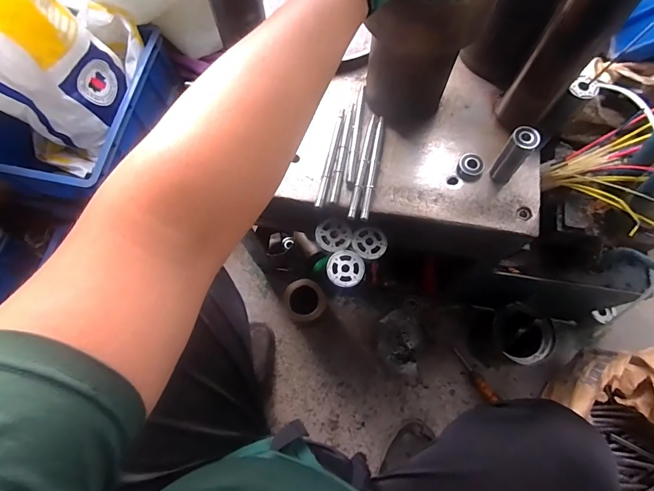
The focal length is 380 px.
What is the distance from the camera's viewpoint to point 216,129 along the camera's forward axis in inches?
9.31

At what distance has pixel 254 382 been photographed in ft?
1.73

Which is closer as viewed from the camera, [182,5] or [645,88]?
[645,88]

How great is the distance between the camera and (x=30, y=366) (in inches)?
7.22

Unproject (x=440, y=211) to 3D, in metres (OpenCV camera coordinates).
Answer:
(0.155, -0.046, 0.521)

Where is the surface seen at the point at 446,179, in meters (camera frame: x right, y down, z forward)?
(0.169, -0.093, 0.541)

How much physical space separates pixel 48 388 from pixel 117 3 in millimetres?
833

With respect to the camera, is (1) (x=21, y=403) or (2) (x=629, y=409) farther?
(2) (x=629, y=409)

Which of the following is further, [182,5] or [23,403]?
[182,5]

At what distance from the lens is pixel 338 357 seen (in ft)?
2.86

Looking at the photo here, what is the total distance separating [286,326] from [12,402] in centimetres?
74.8

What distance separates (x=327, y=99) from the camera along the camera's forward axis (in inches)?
22.48

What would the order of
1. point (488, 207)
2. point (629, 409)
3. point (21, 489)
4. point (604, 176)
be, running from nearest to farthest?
point (21, 489), point (488, 207), point (604, 176), point (629, 409)

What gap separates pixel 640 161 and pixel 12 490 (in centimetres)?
72.9

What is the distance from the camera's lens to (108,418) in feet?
0.65

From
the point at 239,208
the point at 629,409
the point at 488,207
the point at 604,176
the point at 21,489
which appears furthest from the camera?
the point at 629,409

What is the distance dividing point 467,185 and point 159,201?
43.4cm

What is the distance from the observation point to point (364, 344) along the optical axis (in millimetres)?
869

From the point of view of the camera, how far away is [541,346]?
73.9 cm

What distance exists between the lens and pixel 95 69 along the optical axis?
767 millimetres

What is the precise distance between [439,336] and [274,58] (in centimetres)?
75.4

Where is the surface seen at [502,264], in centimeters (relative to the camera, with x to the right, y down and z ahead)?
(31.5, 3.5, 68.7)

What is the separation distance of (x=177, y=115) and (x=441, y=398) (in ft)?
2.67
